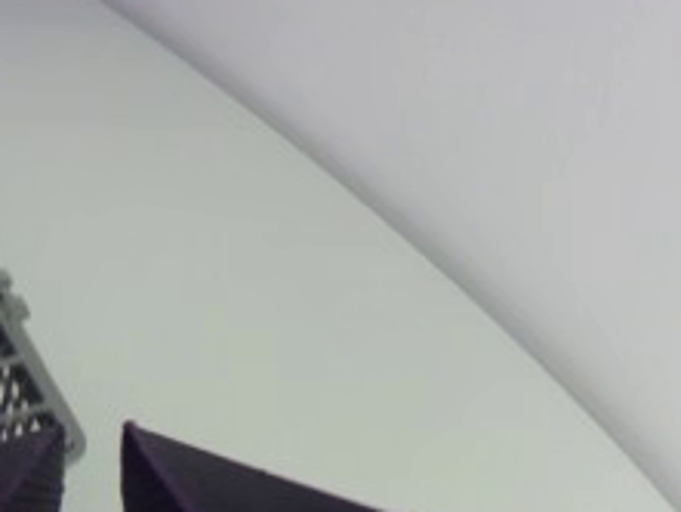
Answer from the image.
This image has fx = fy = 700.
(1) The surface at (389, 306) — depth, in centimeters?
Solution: 46.8 centimeters.
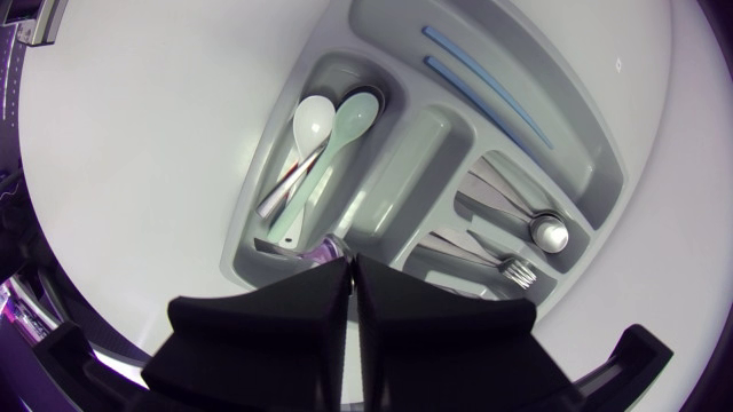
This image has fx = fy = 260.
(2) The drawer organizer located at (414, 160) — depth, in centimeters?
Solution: 18.9 centimeters.
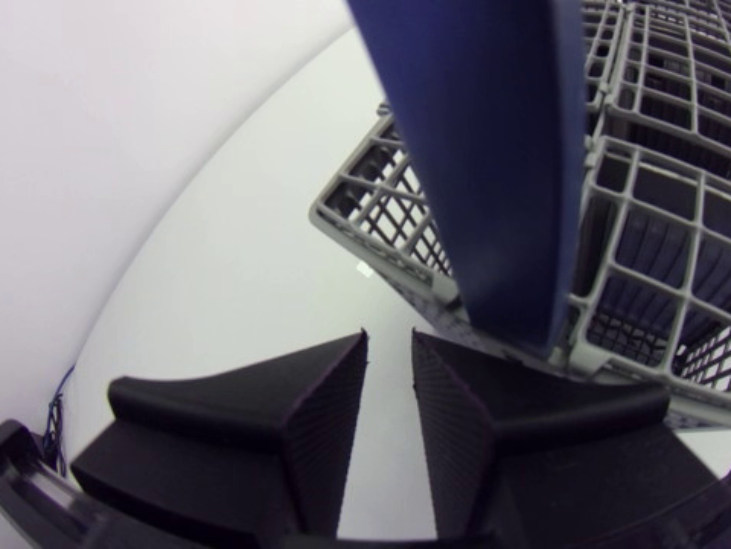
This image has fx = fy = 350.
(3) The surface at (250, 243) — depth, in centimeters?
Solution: 32.0 centimeters.
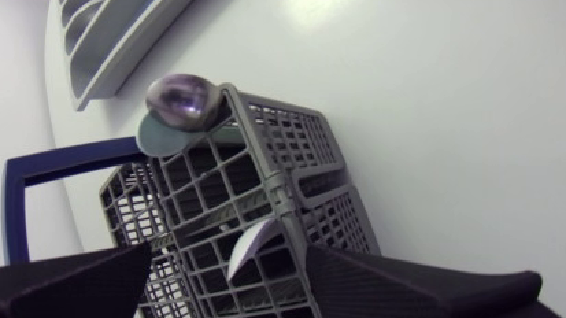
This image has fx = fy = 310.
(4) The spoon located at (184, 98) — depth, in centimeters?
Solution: 12.5 centimeters.
